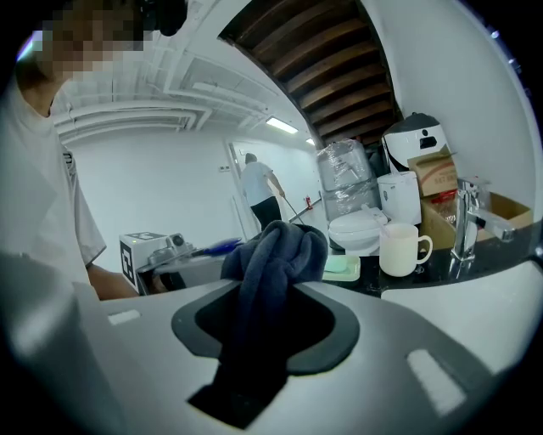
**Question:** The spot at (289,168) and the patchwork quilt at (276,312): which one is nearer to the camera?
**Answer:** no patchwork quilt in this image

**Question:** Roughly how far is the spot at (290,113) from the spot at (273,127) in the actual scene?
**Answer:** 0.86 m

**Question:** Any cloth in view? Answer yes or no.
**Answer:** yes

